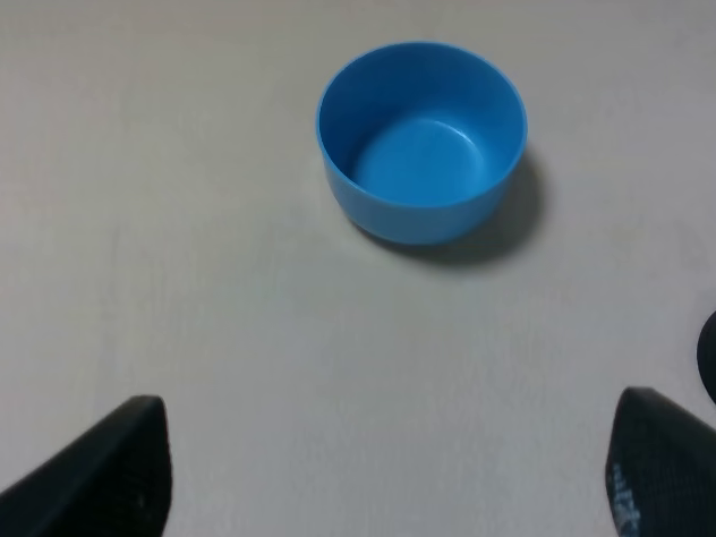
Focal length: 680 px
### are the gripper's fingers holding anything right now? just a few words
no, nothing's between them

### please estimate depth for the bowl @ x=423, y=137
approximately 43.4 cm

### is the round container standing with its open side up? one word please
yes

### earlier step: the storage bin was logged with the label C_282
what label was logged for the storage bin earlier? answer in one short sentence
the storage bin was logged as C_282.

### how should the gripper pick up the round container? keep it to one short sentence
put one finger inside and one outside the rim, then squeeze gently and lift straight up.

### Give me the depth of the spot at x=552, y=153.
approximately 45.2 cm

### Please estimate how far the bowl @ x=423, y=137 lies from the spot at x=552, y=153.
approximately 8.9 cm

